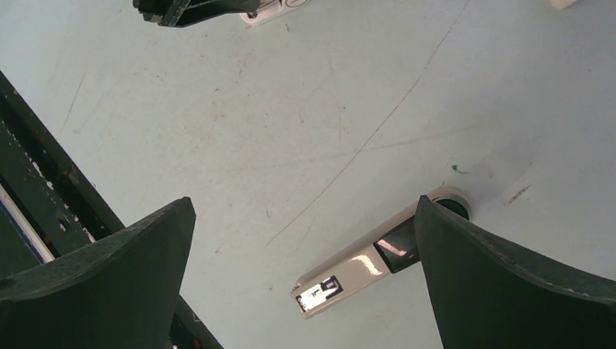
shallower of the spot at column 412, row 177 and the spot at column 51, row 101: the spot at column 412, row 177
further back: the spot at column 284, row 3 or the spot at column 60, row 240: the spot at column 60, row 240
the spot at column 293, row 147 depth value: 13in
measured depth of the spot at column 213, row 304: 14in
